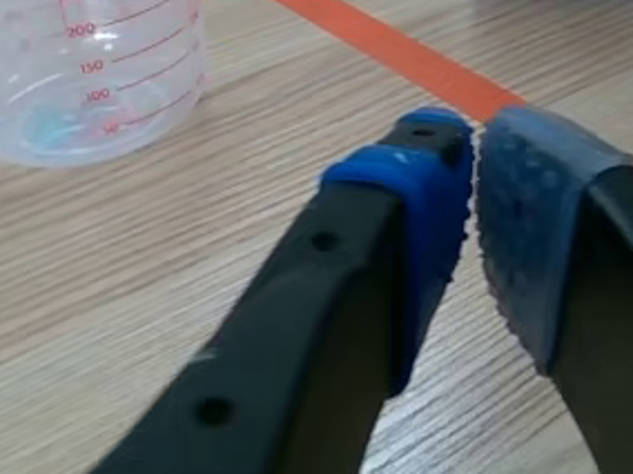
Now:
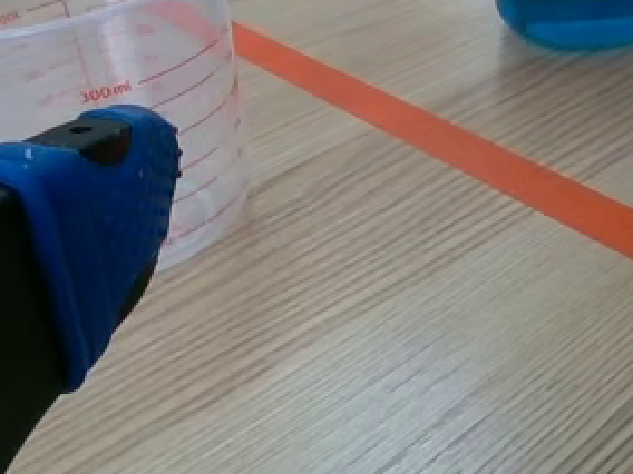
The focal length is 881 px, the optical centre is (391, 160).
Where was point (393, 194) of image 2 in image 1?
[351, 105]
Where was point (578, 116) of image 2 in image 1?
[548, 45]
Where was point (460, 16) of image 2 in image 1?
out of view
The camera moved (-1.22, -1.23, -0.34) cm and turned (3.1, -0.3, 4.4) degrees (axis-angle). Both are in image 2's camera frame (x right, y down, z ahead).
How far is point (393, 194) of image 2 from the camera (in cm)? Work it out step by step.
Same point in image 1: (351, 105)
Lens distortion: small
Without the rotation = (351, 105) rotated by (-3.1, 0.3, -4.4) degrees = (353, 156)
Shift in x = 353 − 393 = -40 px
Pixels from centre = 353 − 391 = -38 px
Depth = (focal length × move right − pixels from centre × move ahead) / shift = (881 × (-1.22) − (-38) × (-0.34)) / (-40) = (-1074.82 − 12.92) / (-40) = -1087.74 / (-40) = 27.2 cm
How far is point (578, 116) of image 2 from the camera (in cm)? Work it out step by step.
Same point in image 1: (548, 45)
Lens distortion: small
Without the rotation = (548, 45) rotated by (-3.1, 0.3, -4.4) degrees = (544, 81)
Shift in y = 81 − 116 = -35 px
Pixels from centre = 81 − 160 = -79 px
Depth = (focal length × move down − pixels from centre × move ahead) / shift = (881 × (-1.23) − (-79) × (-0.34)) / (-35) = (-1083.63 − 26.86) / (-35) = -1110.49 / (-35) = 31.7 cm
